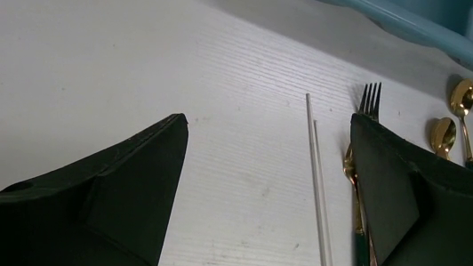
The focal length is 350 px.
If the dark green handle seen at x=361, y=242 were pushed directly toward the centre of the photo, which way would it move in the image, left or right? left
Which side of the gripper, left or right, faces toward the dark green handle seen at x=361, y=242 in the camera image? right
